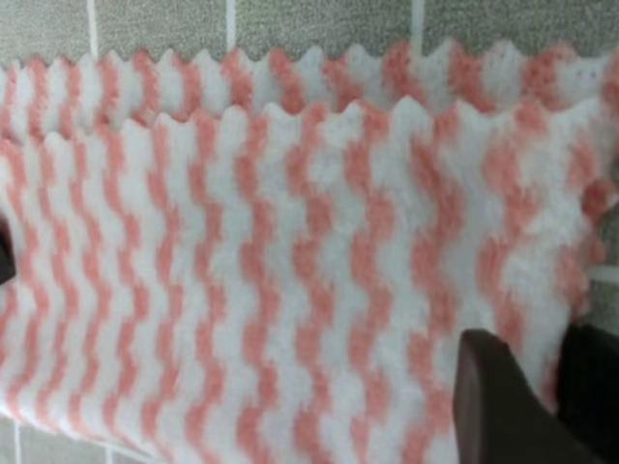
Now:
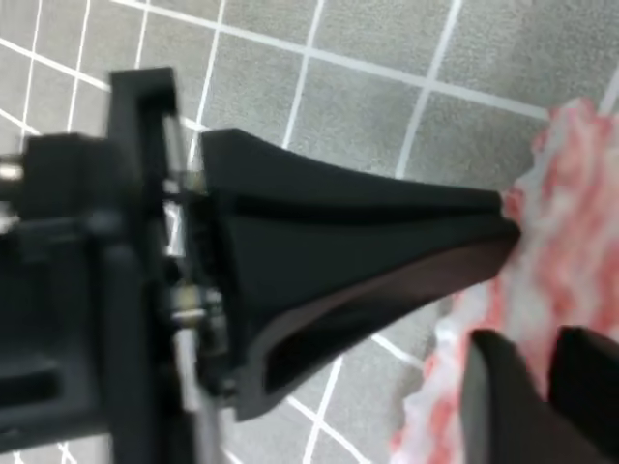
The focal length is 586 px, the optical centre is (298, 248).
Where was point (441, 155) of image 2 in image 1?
out of view
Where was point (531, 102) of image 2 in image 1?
out of view
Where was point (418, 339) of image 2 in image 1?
out of view
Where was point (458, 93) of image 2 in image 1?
out of view
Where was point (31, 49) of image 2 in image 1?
out of view
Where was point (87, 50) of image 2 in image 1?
out of view
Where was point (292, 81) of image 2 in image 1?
out of view
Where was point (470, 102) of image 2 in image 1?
out of view
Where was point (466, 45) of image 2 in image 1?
out of view
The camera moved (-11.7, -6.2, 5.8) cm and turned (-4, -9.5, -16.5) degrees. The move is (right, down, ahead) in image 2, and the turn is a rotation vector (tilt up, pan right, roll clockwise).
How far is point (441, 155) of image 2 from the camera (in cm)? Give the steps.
Match in image 1: out of view, so can't triangulate
Depth ≈ 16.9 cm
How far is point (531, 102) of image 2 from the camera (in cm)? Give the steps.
Match in image 1: out of view, so can't triangulate
Depth ≈ 15.1 cm
